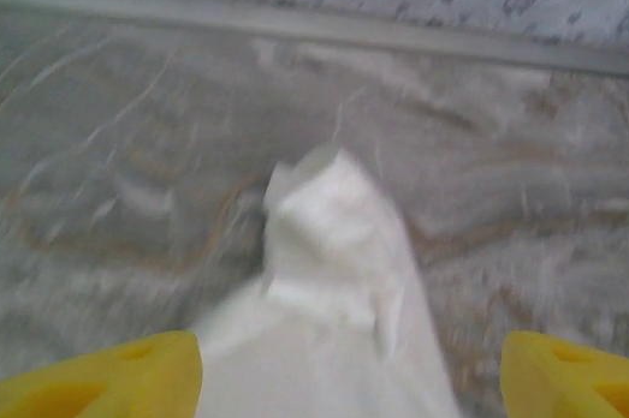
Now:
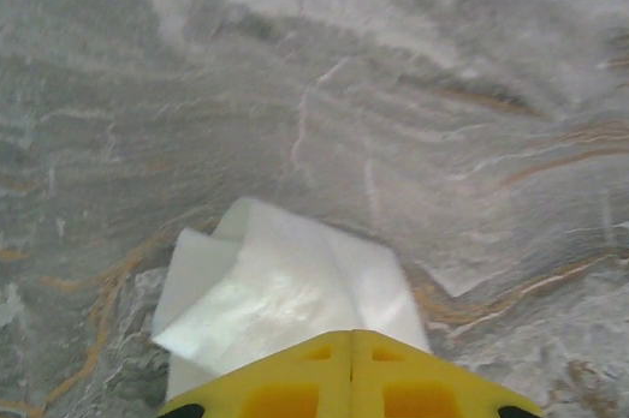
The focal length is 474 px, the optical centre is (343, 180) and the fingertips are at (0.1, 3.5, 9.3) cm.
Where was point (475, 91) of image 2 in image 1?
[442, 115]
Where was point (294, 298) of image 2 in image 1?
[356, 191]
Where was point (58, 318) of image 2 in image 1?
[194, 214]
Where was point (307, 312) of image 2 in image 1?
[361, 201]
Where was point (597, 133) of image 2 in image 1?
[517, 148]
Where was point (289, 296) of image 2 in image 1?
[354, 189]
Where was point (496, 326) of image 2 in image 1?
[454, 255]
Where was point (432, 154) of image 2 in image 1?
[416, 148]
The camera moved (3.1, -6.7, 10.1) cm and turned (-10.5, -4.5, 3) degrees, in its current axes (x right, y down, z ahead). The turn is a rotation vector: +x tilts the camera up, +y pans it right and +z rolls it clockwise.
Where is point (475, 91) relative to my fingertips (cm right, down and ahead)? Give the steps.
Same point in image 1: (442, 115)
Lens distortion: small
With the camera's turn undone = (442, 115) rotated by (10.5, 4.5, -3) degrees = (481, 14)
Parallax in y = 14 - 91 = -77 px
Pixels from centre = 14 - 180 = -166 px
Depth = (focal length * move down - pixels from centre * move ahead) / parallax = (474 * (-6.7) - (-166) * 10.1) / (-77) = (-3175.8 - (-1676.6)) / (-77) = -1499.2 / (-77) = 19.5 cm
Right of the camera = (x - centre x) * depth / focal length = (475 - 343) * 19.5 / 474 = 5.4 cm
Down from the camera = (y - centre y) * depth / focal length = (91 - 180) * 19.5 / 474 = -3.7 cm
From the fingertips = (right, down, depth) - fingertips = (5.4, -3.7, 19.5) - (0.1, 3.5, 9.3) = (5.3, -7.2, 10.2) cm
If I closed now, would that point be between the fingertips? no
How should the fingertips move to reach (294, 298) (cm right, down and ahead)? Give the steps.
Same point in image 1: (356, 191)
Lens distortion: small
With the camera's turn undone = (356, 191) rotated by (10.5, 4.5, -3) degrees = (392, 102)
Parallax in y = 102 - 298 = -196 px
Pixels from centre = 102 - 180 = -78 px
Depth = (focal length * move down - pixels from centre * move ahead) / parallax = (474 * (-6.7) - (-78) * 10.1) / (-196) = (-3175.8 - (-787.8)) / (-196) = -2388 / (-196) = 12.2 cm
Right of the camera = (x - centre x) * depth / focal length = (294 - 343) * 12.2 / 474 = -1.3 cm
Down from the camera = (y - centre y) * depth / focal length = (298 - 180) * 12.2 / 474 = 3.0 cm
From the fingertips = (right, down, depth) - fingertips = (-1.3, 3.0, 12.2) - (0.1, 3.5, 9.3) = (-1.4, -0.5, 2.9) cm
If I closed now, would that point be between the fingertips? no
